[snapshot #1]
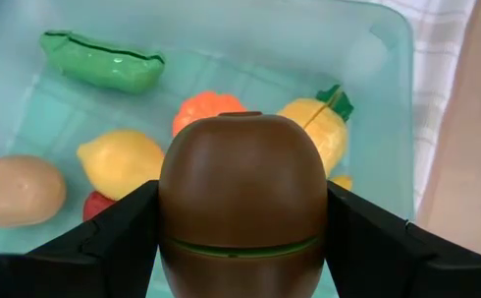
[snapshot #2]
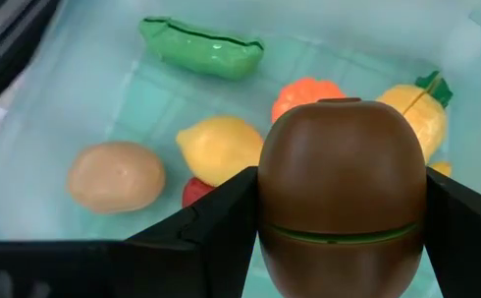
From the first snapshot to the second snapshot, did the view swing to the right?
no
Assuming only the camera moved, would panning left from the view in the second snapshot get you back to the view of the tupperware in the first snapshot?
no
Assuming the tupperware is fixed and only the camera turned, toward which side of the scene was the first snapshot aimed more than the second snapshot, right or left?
right
